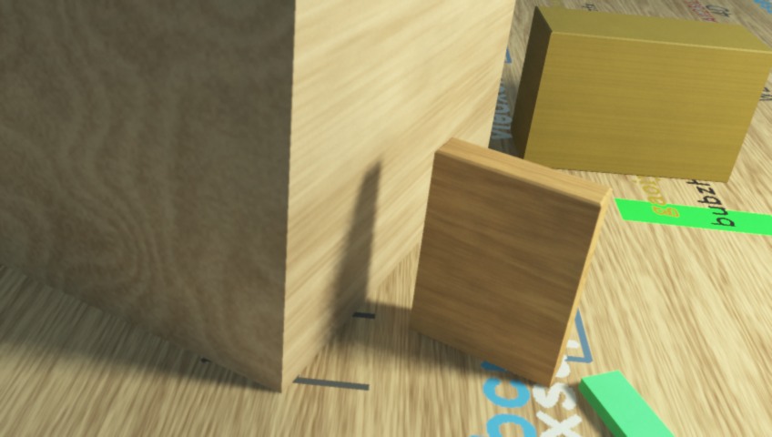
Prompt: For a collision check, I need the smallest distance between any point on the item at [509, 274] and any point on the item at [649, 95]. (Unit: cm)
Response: 15.1 cm.

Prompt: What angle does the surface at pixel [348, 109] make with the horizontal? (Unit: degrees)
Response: 90°.

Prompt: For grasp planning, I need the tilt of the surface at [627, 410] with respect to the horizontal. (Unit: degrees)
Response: 0°.

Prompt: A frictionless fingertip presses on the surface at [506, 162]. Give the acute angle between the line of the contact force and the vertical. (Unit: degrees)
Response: 0°.

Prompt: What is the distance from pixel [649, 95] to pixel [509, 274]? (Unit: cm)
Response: 19.4 cm.

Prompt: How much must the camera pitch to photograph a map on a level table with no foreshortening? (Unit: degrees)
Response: 58°.

